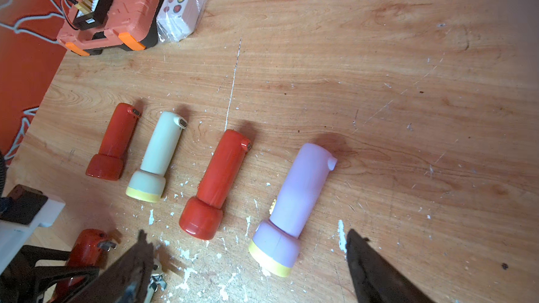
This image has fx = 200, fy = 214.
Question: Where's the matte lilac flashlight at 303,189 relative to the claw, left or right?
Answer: Aligning the TCP with the matte lilac flashlight requires a shift to the right.

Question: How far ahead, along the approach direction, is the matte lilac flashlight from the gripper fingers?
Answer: The remaining forward travel before the fingers are even with the matte lilac flashlight is 99 millimeters.

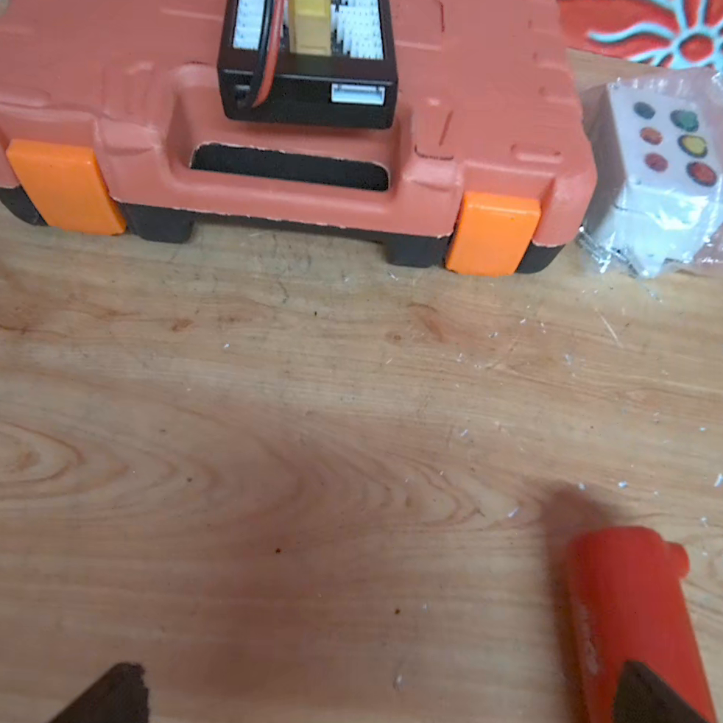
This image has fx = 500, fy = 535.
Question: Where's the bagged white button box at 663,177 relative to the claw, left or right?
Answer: Aligning the TCP with the bagged white button box at 663,177 requires a shift to the right.

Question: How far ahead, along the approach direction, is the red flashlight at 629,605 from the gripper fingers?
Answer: The remaining forward travel before the fingers are even with the red flashlight at 629,605 is 54 millimeters.

